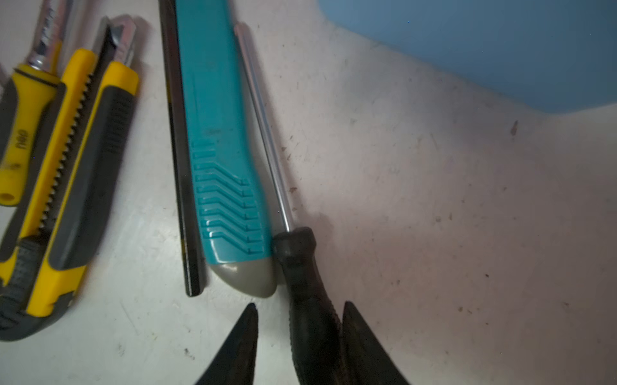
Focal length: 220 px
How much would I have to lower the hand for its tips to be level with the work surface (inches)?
roughly 0.8 inches
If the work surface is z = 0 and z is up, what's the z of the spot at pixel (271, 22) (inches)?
roughly 0.0 inches
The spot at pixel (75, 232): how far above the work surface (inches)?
roughly 0.6 inches
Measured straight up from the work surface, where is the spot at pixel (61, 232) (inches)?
roughly 0.6 inches
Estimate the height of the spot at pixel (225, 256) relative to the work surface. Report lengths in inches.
roughly 0.6 inches
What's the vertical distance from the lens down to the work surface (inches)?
roughly 4.4 inches
